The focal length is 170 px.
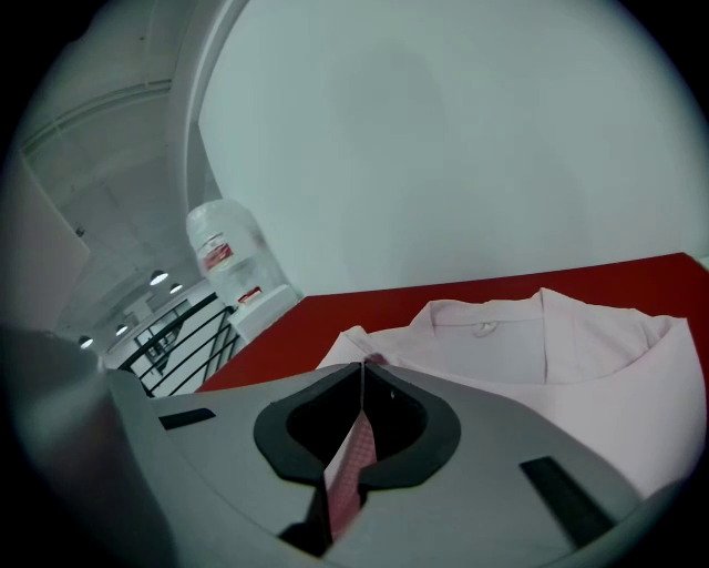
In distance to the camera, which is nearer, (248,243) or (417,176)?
(417,176)

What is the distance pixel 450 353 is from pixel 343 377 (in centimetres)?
16.7

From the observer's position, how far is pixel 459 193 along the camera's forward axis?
0.25 metres

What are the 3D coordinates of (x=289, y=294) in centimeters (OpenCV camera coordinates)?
(-30.9, 5.5, 68.7)

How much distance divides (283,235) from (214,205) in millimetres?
328

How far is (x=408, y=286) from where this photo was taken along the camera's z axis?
1.339 feet

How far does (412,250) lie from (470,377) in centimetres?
27.1

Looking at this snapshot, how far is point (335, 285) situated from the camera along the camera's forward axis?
56.8 cm

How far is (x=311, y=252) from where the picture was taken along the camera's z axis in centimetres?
54.8

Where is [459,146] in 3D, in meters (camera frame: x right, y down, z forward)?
(0.161, -0.222, 0.209)

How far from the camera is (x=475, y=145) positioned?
194 millimetres

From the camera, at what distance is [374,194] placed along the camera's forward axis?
1.101 ft

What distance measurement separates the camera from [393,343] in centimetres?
24.1

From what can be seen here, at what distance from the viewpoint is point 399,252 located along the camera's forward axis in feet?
1.24

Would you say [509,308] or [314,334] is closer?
[509,308]

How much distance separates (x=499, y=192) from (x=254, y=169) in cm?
74.4

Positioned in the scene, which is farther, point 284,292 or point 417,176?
point 284,292

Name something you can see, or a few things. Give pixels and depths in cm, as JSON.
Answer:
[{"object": "translucent plastic jug", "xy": [224, 246], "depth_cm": 52.4}, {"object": "white cabinet", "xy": [267, 303], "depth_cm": 61.0}]
